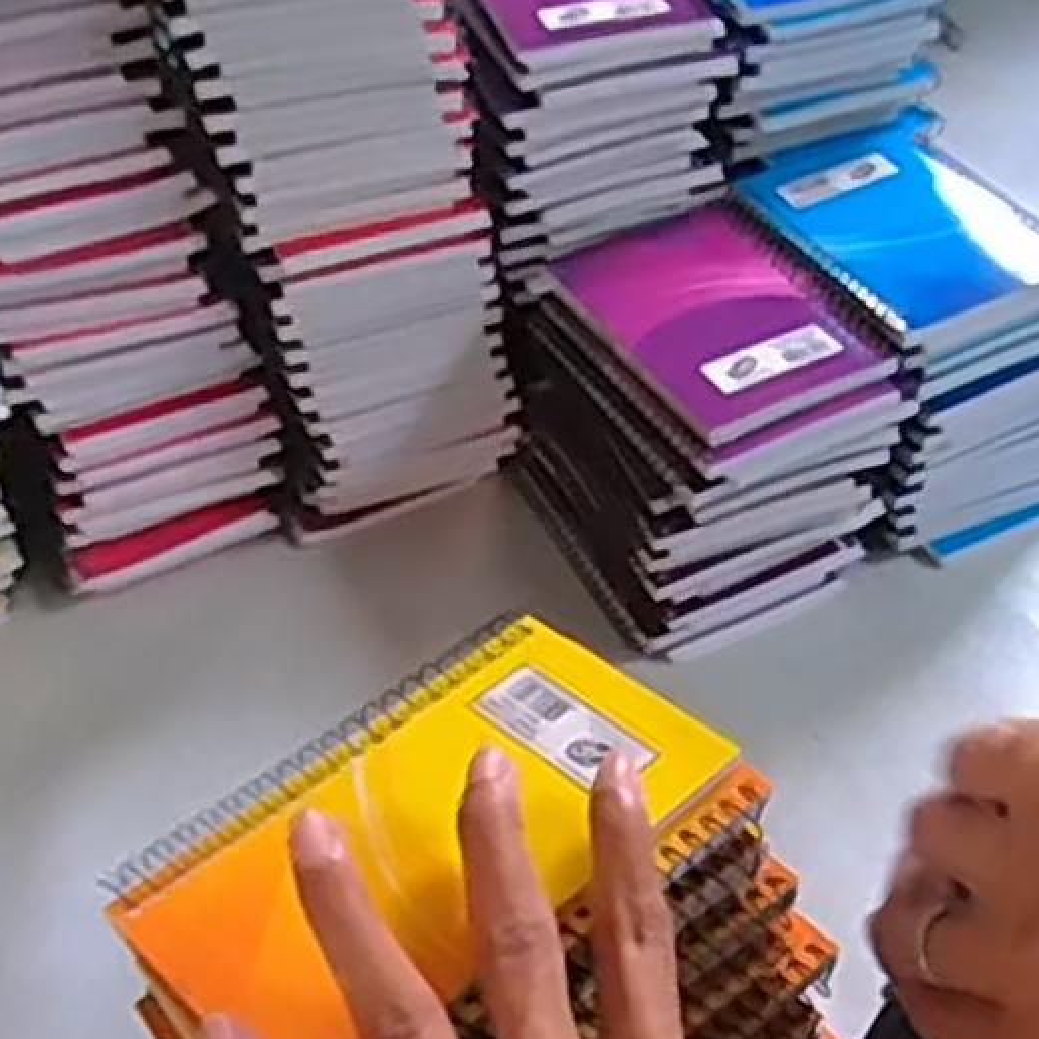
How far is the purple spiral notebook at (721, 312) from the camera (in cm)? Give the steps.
Opposite edges: (548, 270), (895, 368)
Real size ≈ 13.7 cm
Size in the image = sqrt((895 - 548)^2 + (368 - 270)^2) = 361 px
Focal length ≈ 1460 px
Distance = focal length * real size / size in the image = 1460 * 13.7 / 361 = 55.4 cm
